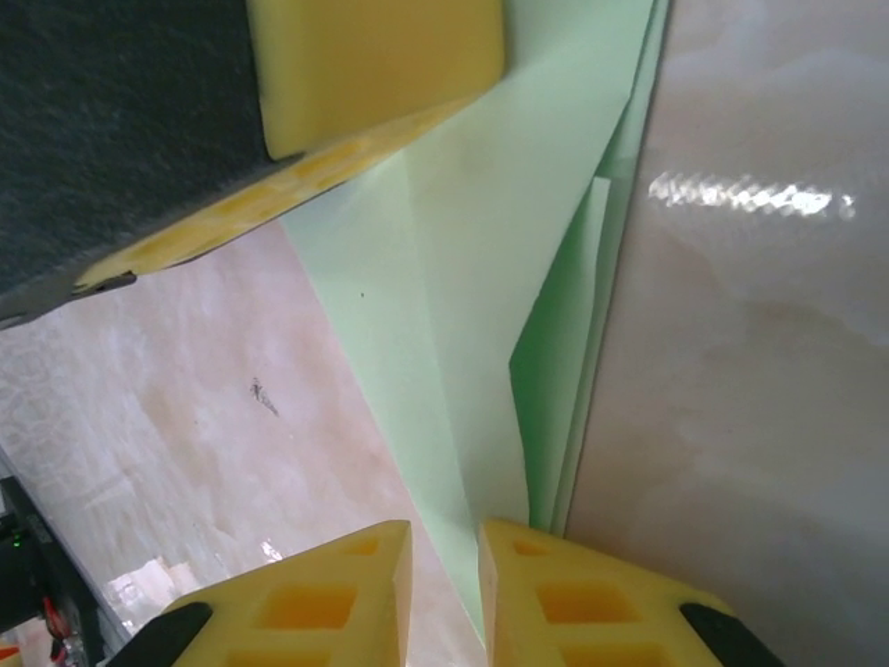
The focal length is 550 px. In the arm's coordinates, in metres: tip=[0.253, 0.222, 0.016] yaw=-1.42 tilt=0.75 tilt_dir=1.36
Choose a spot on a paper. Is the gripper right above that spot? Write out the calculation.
Paper: pixel (431, 253)
Spot straight below the gripper: (473, 529)
Gap right in the picture ≈ -0.008 m
Gap up in the picture ≈ 0.050 m
Picture right, in the arm's axes = (cos(yaw), sin(yaw)) = (cos(-1.42), sin(-1.42)) = (0.150, -0.989)
Picture up, in the arm's axes = (-sin(yaw), cos(yaw)) = (0.989, 0.150)
Move = gap right × picture right + gap up × picture up = -0.008 × (0.150, -0.989) + 0.050 × (0.989, 0.150) = (0.048, 0.015) m
Goal = tip + move = (0.253, 0.222) + (0.048, 0.015) = (0.301, 0.237) m
Distance to move = √(0.048² + 0.015²) = 0.050 m
Lined up (within 0.02 m)? 0.050 ≥ 0.02, so no
